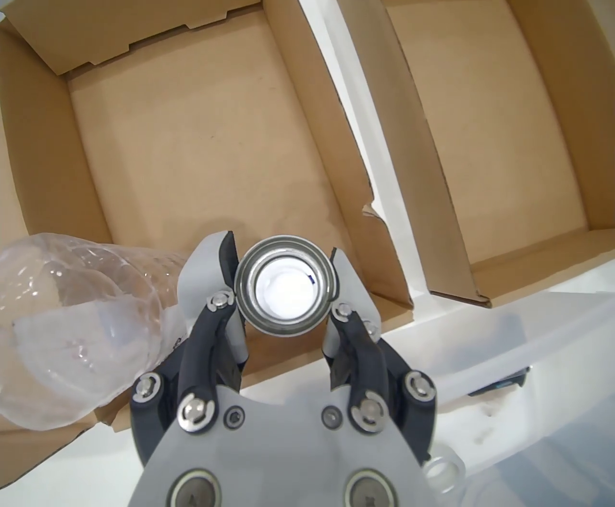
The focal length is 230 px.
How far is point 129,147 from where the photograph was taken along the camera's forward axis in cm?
19.9

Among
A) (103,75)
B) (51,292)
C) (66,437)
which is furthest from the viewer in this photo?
(103,75)

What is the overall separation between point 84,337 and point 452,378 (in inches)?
6.30

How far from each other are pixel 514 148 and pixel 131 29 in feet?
1.224

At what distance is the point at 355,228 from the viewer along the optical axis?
18.7 centimetres

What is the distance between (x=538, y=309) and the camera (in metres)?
0.214

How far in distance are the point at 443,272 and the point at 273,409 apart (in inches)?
6.88

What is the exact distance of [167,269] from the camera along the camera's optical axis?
0.117 metres

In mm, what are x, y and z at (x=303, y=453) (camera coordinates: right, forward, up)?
(3, 53, -47)

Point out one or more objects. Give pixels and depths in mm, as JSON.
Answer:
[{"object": "metal can", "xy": [285, 294], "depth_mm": 103}]

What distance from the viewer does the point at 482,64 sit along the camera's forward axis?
0.211 m

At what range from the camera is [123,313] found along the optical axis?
0.253 feet

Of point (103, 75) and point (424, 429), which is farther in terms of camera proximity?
point (103, 75)

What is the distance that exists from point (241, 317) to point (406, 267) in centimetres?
17.1

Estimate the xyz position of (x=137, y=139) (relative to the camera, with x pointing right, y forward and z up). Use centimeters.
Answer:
(-13.8, 19.9, 10.5)

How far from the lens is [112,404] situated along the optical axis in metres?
0.151

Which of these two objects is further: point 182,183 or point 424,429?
point 182,183

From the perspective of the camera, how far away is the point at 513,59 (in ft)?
0.697
